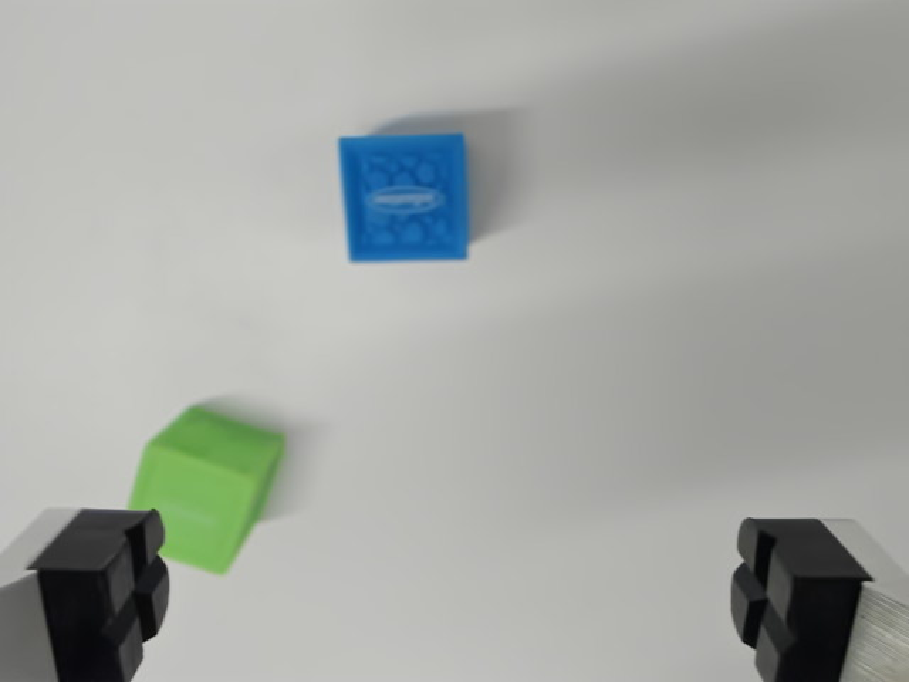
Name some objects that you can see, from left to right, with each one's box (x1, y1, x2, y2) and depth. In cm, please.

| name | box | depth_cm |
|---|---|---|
| green block | [129, 408, 284, 573] | 34.6 |
| blue square block | [339, 134, 469, 261] | 31.5 |

